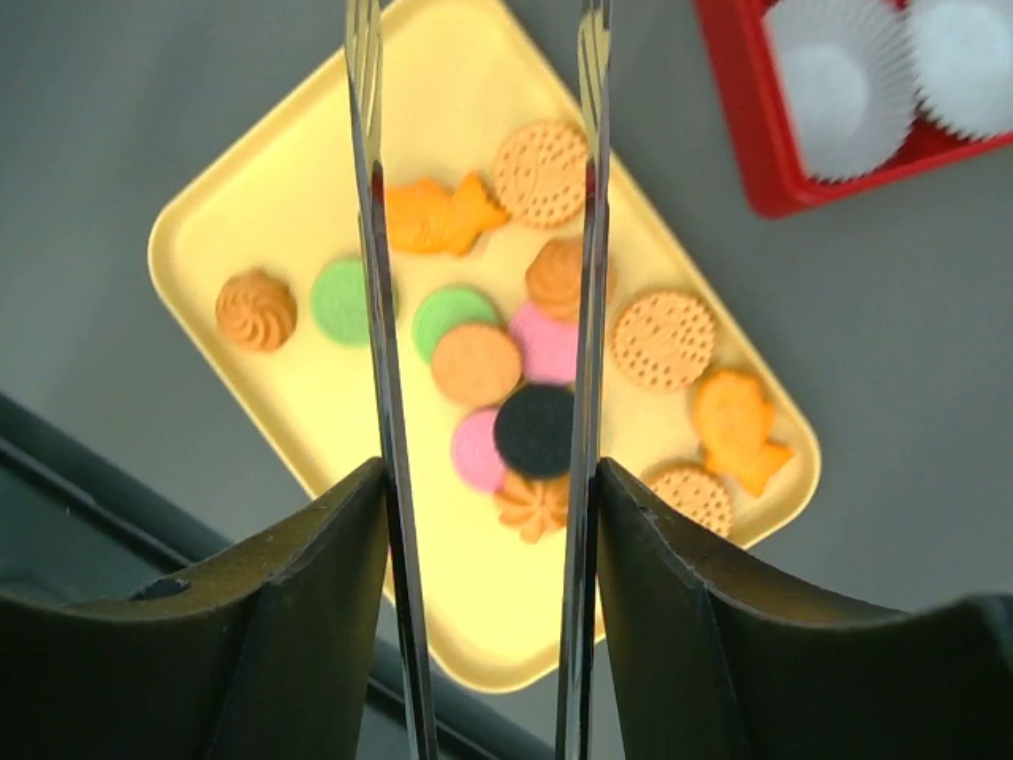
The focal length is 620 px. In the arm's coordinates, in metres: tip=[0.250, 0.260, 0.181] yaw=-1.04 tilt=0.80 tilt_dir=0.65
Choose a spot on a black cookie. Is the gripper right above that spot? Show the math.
Black cookie: pixel (532, 428)
Spot straight below the gripper: (530, 405)
Error right in the image ≈ 0.001 m
Error up in the image ≈ -0.011 m
Image right, in the arm's axes = (cos(yaw), sin(yaw)) = (cos(-1.04), sin(-1.04)) = (0.506, -0.862)
Image up, in the arm's axes = (-sin(yaw), cos(yaw)) = (0.862, 0.506)
Move = error right · image right + error up · image up = 0.001 · (0.506, -0.862) + (-0.011) · (0.862, 0.506) = (-0.009, -0.006) m
Target = tip + move = (0.250, 0.260) + (-0.009, -0.006) = (0.241, 0.254) m
Length of the move = √((-0.009)² + (-0.006)²) = 0.011 m
Lined up (within 0.02 m)? 0.011 < 0.02, so yes
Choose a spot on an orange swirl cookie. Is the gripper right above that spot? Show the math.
Orange swirl cookie: pixel (255, 309)
Spot straight below the gripper: (530, 405)
Error right in the image ≈ -0.139 m
Error up in the image ≈ 0.044 m
Image right, in the arm's axes = (cos(yaw), sin(yaw)) = (cos(-1.04), sin(-1.04)) = (0.506, -0.862)
Image up, in the arm's axes = (-sin(yaw), cos(yaw)) = (0.862, 0.506)
Move = error right · image right + error up · image up = -0.139 · (0.506, -0.862) + 0.044 · (0.862, 0.506) = (-0.032, 0.142) m
Target = tip + move = (0.250, 0.260) + (-0.032, 0.142) = (0.218, 0.402) m
Length of the move = √((-0.032)² + 0.142²) = 0.146 m
Lined up (within 0.02 m)? 0.146 ≥ 0.02, so no
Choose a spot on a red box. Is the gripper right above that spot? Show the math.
Red box: pixel (779, 189)
Spot straight below the gripper: (530, 405)
Error right in the image ≈ 0.099 m
Error up in the image ≈ 0.092 m
Image right, in the arm's axes = (cos(yaw), sin(yaw)) = (cos(-1.04), sin(-1.04)) = (0.506, -0.862)
Image up, in the arm's axes = (-sin(yaw), cos(yaw)) = (0.862, 0.506)
Move = error right · image right + error up · image up = 0.099 · (0.506, -0.862) + 0.092 · (0.862, 0.506) = (0.129, -0.039) m
Target = tip + move = (0.250, 0.260) + (0.129, -0.039) = (0.379, 0.221) m
Length of the move = √(0.129² + (-0.039)²) = 0.135 m
Lined up (within 0.02 m)? 0.135 ≥ 0.02, so no
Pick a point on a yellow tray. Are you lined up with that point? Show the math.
Yellow tray: pixel (466, 78)
Spot straight below the gripper: (530, 405)
Error right in the image ≈ -0.034 m
Error up in the image ≈ 0.156 m
Image right, in the arm's axes = (cos(yaw), sin(yaw)) = (cos(-1.04), sin(-1.04)) = (0.506, -0.862)
Image up, in the arm's axes = (-sin(yaw), cos(yaw)) = (0.862, 0.506)
Move = error right · image right + error up · image up = -0.034 · (0.506, -0.862) + 0.156 · (0.862, 0.506) = (0.117, 0.108) m
Target = tip + move = (0.250, 0.260) + (0.117, 0.108) = (0.367, 0.368) m
Length of the move = √(0.117² + 0.108²) = 0.159 m
Lined up (within 0.02 m)? 0.159 ≥ 0.02, so no
